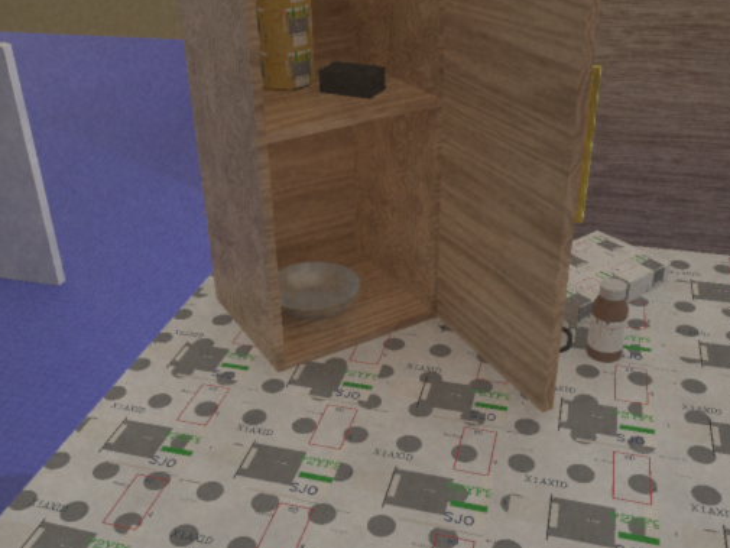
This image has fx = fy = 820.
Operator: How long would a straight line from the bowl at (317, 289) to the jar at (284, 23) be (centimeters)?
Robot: 37.0
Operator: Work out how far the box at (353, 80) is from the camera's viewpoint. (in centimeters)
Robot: 94.3
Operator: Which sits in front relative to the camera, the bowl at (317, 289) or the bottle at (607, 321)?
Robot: bottle
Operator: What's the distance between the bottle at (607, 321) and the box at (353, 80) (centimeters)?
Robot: 41.1
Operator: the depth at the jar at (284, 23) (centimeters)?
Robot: 93.2
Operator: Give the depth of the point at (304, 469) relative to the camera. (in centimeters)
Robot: 85.1
